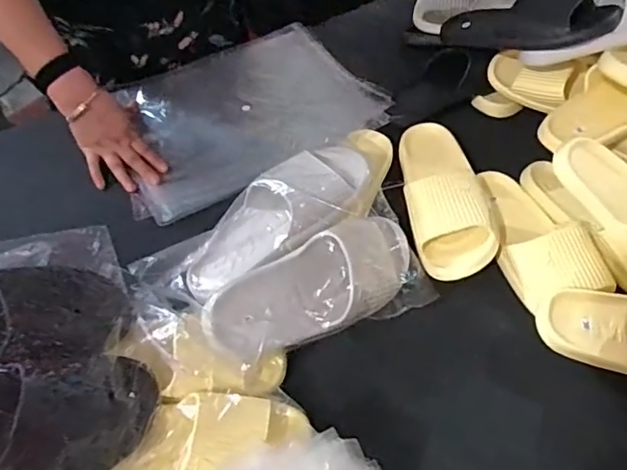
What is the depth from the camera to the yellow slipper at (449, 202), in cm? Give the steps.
Edges: (425, 123), (465, 278)
Physical span parallel to the image plane ≈ 21.7 cm
Span in the image = √((465 − 425)² + (278 − 123)²) = 160 px
Focal length ≈ 530 px
Depth = focal length × physical span ÷ span in the image = 530 × 21.7 ÷ 160 = 71.9 cm
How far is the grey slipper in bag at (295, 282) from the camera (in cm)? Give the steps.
Edges: (213, 338), (407, 241)
Physical span parallel to the image plane ≈ 24.6 cm
Span in the image = √((407 − 213)² + (338 − 241)²) = 217 px
Depth = focal length × physical span ÷ span in the image = 530 × 24.6 ÷ 217 = 60.1 cm
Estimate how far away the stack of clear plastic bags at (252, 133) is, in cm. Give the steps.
Edges: (133, 210), (390, 98)
Physical span parallel to the image plane ≈ 43.9 cm
Span in the image = √((390 − 133)² + (210 − 98)²) = 280 px
Depth = focal length × physical span ÷ span in the image = 530 × 43.9 ÷ 280 = 83.1 cm
